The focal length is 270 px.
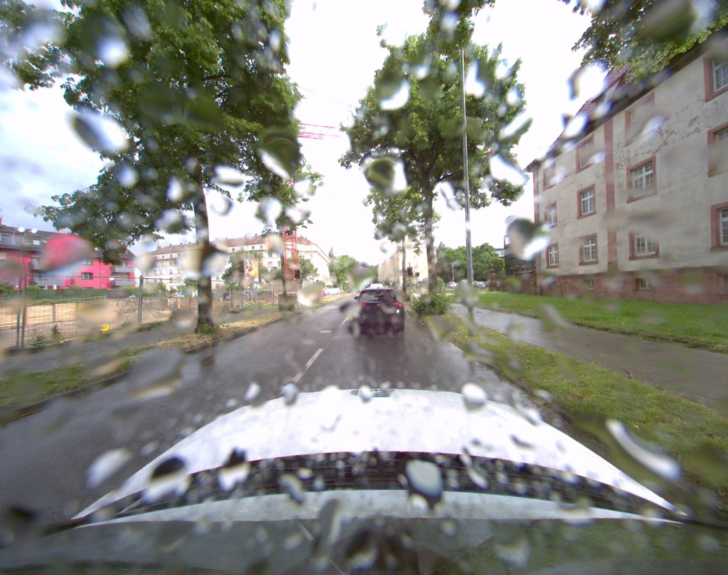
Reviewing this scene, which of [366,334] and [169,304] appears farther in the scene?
[169,304]

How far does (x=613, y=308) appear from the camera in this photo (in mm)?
10325

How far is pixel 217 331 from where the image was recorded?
8.97 m

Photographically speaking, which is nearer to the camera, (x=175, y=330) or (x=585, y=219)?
(x=175, y=330)

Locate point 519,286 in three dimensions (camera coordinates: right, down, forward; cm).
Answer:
(1524, 5, 2763)

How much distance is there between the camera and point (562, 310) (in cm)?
1091

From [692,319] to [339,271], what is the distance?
74117 mm

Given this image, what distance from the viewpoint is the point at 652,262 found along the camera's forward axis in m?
14.7

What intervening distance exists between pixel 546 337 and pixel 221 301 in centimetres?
6147

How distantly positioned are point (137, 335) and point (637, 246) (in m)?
24.4

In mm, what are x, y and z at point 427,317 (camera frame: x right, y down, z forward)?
(2653, 1416, 12460)

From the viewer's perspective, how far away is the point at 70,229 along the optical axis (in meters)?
6.70

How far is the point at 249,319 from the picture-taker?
13151mm

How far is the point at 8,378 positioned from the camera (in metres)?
4.72

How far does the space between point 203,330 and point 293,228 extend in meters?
9.29

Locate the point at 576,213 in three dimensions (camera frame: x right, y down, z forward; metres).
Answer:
(15.18, -5.25, 19.93)

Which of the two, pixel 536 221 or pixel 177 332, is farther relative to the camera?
pixel 536 221

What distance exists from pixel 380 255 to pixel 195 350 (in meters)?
24.5

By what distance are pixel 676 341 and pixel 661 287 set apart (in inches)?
490

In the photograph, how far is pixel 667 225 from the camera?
13.9 meters

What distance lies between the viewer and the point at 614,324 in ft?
24.2

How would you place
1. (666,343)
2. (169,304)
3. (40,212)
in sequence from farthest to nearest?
(169,304) > (40,212) > (666,343)

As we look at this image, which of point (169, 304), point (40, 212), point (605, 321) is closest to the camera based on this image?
point (40, 212)
